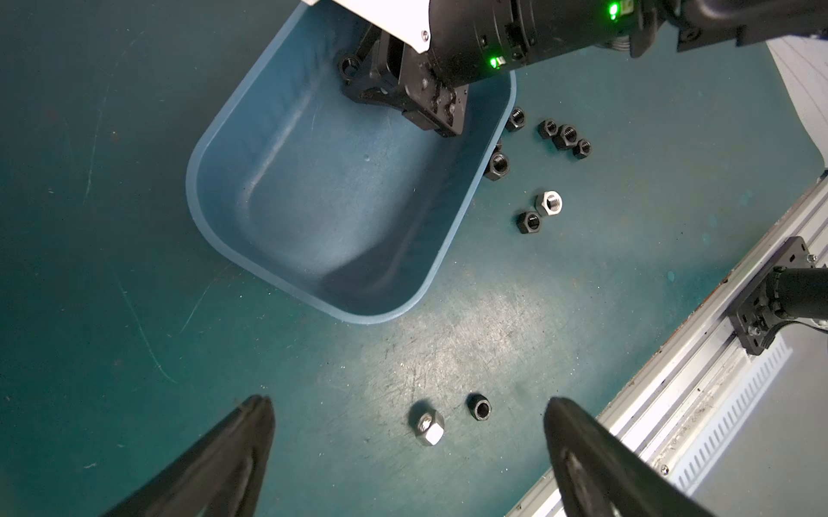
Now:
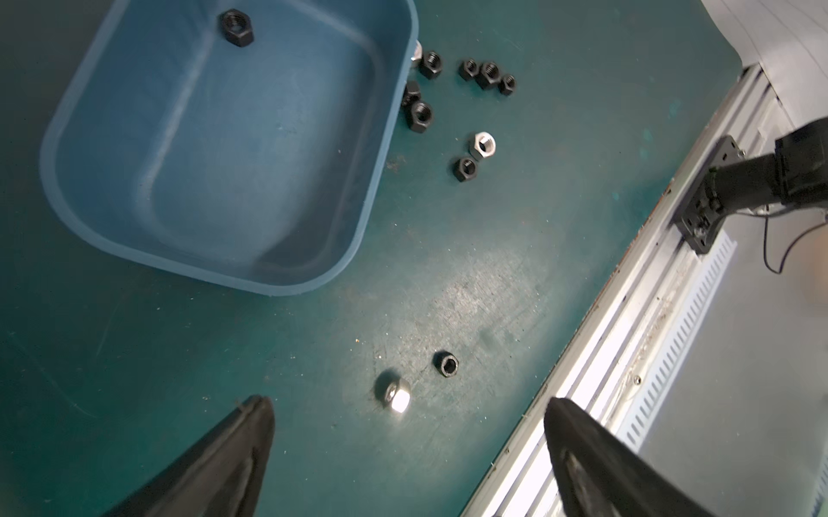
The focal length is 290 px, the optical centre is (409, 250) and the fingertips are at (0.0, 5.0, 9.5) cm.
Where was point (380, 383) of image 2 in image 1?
[414, 410]
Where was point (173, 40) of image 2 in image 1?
[299, 69]
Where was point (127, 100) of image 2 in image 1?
[256, 119]
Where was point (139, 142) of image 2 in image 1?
[252, 151]
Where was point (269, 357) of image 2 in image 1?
[323, 362]
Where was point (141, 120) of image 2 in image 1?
[258, 133]
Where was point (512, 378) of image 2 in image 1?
[539, 436]
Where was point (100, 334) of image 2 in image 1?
[190, 309]
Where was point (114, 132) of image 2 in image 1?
[240, 145]
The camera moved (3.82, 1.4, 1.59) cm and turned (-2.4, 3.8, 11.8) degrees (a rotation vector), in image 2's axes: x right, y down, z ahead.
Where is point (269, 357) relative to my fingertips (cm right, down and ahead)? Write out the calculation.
Same point in image 1: (323, 362)
Lens distortion: small
Without the rotation = (323, 362) rotated by (2.4, -3.8, -11.8) degrees = (327, 367)
Shift in x = 327 - 269 = 58 px
Pixels from centre = 327 - 409 = -82 px
Depth = (focal length × move right - pixels from centre × move ahead) / shift = (290 × 3.82 - (-82) × 1.59) / 58 = (1107.8 - (-130.38)) / 58 = 1238.18 / 58 = 21.3 cm
Right of the camera ≈ -10.3 cm
Down from the camera ≈ 7.4 cm
Offset = (right, down, depth) - fingertips = (-10.3, 7.4, 21.3) - (0.0, 5.0, 9.5) = (-10.3, 2.4, 11.8) cm
Between the fingers? no
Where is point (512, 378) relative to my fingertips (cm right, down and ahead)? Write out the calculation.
Same point in image 1: (539, 436)
Lens distortion: small, but non-square pixels can throw off triangulation
Estimated depth ≈ 28.8 cm
Right of the camera ≈ 10.3 cm
Down from the camera ≈ 12.0 cm
Offset = (right, down, depth) - fingertips = (10.3, 12.0, 28.8) - (0.0, 5.0, 9.5) = (10.3, 7.0, 19.3) cm
Between the fingers? no
